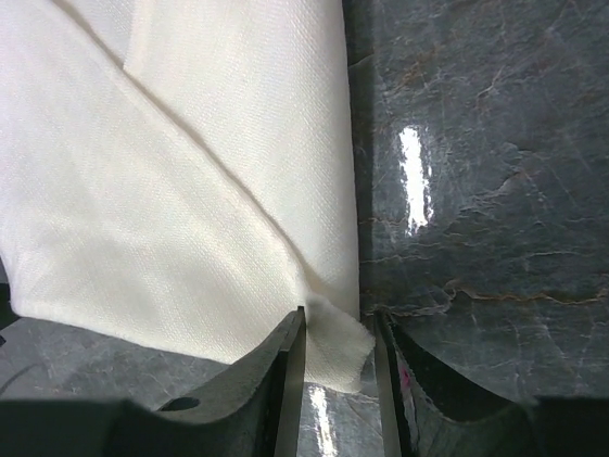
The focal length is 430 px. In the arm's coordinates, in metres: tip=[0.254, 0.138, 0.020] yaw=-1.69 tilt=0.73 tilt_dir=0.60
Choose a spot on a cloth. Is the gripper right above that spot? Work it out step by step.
Cloth: at (177, 183)
Spot straight below the gripper: (339, 320)
Gap right in the picture: about -0.073 m
Gap up in the picture: about 0.043 m
Picture right, in the arm's axes = (cos(yaw), sin(yaw)) = (cos(-1.69), sin(-1.69)) = (-0.119, -0.993)
Picture up, in the arm's axes = (-sin(yaw), cos(yaw)) = (0.993, -0.119)
Move = gap right * picture right + gap up * picture up = -0.073 * (-0.119, -0.993) + 0.043 * (0.993, -0.119) = (0.051, 0.067) m
Goal = tip + move = (0.254, 0.138) + (0.051, 0.067) = (0.305, 0.205) m
Length of the move = sqrt(0.051^2 + 0.067^2) = 0.084 m
Lined up (within 0.02 m)? 0.084 >= 0.02, so no
